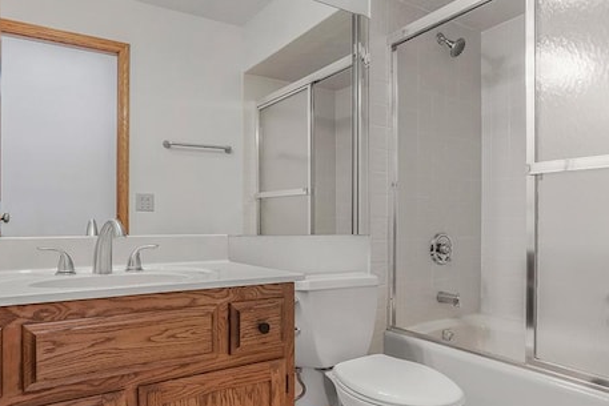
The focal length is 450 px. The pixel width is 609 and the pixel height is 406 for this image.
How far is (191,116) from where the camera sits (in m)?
1.74

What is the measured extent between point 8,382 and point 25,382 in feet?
0.10

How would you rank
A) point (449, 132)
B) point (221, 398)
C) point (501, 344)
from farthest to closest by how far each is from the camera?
point (449, 132)
point (501, 344)
point (221, 398)

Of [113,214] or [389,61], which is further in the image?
[389,61]

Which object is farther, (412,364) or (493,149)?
(493,149)

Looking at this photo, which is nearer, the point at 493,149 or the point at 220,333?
the point at 220,333

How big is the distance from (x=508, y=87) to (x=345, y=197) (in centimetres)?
124

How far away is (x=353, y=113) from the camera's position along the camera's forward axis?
216cm

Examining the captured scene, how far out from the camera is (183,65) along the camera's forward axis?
5.68 ft

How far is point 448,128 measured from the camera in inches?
101

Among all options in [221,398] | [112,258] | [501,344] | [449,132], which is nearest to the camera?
[221,398]

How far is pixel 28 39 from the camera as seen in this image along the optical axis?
4.72ft

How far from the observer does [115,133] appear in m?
1.57

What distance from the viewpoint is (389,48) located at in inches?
89.6

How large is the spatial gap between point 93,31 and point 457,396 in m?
1.69

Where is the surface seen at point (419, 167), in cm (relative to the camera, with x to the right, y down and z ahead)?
(59, -18, 236)

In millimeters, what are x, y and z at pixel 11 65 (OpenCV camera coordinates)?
(-900, -420, 1401)

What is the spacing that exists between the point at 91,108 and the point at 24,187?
1.09 feet

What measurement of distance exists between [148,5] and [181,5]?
0.41 feet

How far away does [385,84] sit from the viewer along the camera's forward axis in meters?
2.26

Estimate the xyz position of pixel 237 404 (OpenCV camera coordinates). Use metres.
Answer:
(-0.18, 0.55, 1.21)

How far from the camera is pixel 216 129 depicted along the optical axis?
70.9 inches

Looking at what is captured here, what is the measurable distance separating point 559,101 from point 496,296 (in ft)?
3.96
